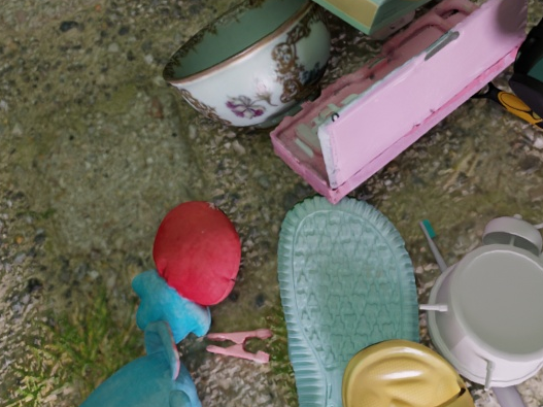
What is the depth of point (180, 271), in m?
0.814
